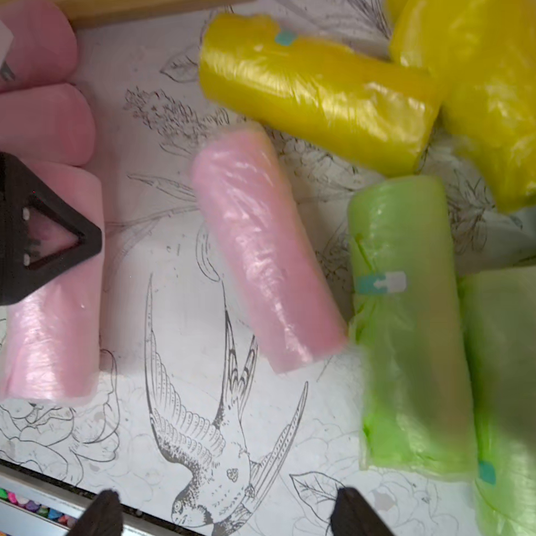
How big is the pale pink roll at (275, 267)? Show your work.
True size ~ 13.1 cm
Opposite edges: (218, 135), (315, 360)
Apparent size = sqrt((315 - 218)**2 + (360 - 135)**2) = 245 px
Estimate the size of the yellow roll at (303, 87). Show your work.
True size ~ 13.8 cm
Opposite edges: (201, 51), (430, 133)
Apparent size = sqrt((430 - 201)**2 + (133 - 51)**2) = 243 px
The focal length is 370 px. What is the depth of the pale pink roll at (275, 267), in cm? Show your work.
Depth = focal length * true size / apparent size = 370 * 13.1 / 245 = 19.8 cm
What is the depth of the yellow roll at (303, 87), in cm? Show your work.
Depth = focal length * true size / apparent size = 370 * 13.8 / 243 = 21.0 cm
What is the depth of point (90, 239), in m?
0.24
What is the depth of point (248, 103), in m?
0.23
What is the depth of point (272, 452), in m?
0.25
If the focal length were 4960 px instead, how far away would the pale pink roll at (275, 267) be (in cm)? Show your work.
Depth = focal length * true size / apparent size = 4960 * 13.1 / 245 = 265.2 cm
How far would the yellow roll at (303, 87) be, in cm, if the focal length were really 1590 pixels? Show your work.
Depth = focal length * true size / apparent size = 1590 * 13.8 / 243 = 90.3 cm
